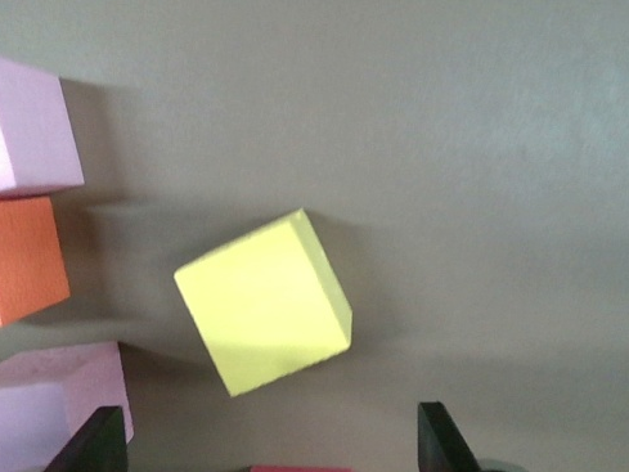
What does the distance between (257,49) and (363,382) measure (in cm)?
19.0

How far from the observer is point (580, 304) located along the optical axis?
26.3cm

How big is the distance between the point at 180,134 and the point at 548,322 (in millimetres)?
223

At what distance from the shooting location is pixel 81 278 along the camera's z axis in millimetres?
288

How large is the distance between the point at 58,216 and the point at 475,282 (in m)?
0.238

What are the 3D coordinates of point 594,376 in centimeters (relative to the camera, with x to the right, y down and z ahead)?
(14.9, 7.5, 26.7)

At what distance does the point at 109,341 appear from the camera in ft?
0.958

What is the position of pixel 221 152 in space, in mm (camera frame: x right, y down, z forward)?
(-51, -46, 271)

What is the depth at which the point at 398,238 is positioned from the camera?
10.54 inches

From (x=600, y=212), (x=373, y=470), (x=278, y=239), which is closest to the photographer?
(x=278, y=239)

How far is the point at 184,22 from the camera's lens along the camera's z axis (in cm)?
26.4

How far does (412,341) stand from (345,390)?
0.046m

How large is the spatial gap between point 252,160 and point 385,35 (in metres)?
0.095

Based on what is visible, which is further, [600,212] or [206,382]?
[206,382]

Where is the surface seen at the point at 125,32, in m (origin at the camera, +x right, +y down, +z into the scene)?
(-0.104, -0.111, 0.268)

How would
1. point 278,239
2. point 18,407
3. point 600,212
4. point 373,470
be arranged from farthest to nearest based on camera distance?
1. point 373,470
2. point 600,212
3. point 18,407
4. point 278,239

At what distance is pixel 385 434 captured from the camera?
28.0 cm

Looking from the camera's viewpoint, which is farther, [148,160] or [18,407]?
[148,160]

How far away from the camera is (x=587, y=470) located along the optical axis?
0.900 ft

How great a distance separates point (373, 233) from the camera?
0.881 ft

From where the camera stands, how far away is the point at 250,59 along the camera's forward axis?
0.263 m
